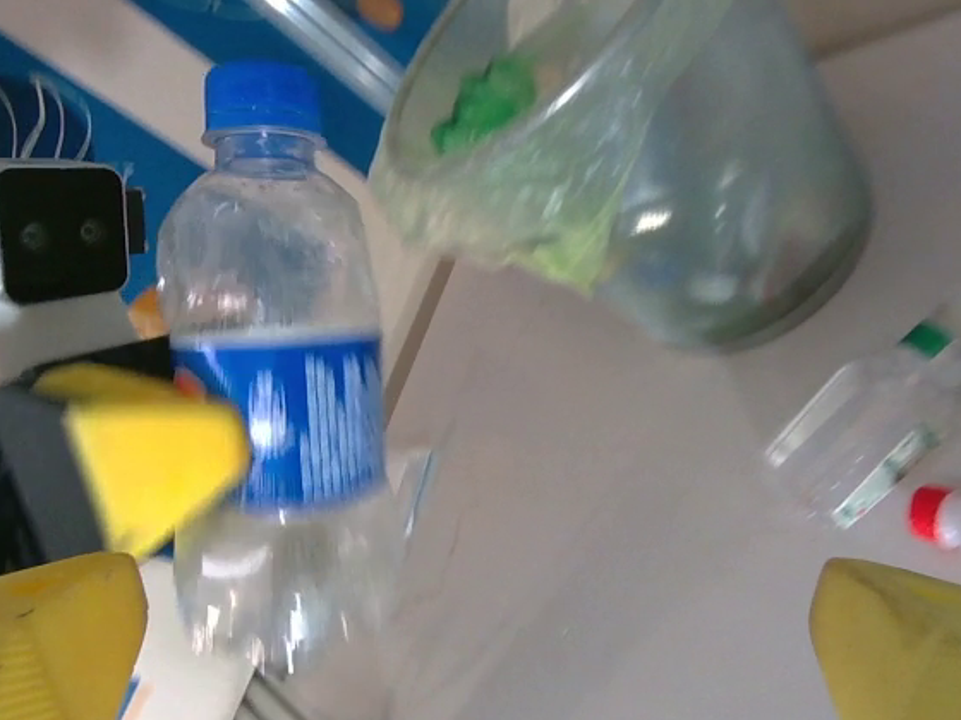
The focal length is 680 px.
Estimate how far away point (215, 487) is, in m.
0.161
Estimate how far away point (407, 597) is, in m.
0.667
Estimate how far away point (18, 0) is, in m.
0.650
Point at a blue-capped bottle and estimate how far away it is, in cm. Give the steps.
Pixel: (268, 294)
Edge pixels: (261, 64), (295, 670)
Apparent size = √((295 − 261)² + (670 − 64)²) = 607 px
Actual size ≈ 16.0 cm
Depth = focal length × actual size / apparent size = 680 × 16.0 / 607 = 17.9 cm
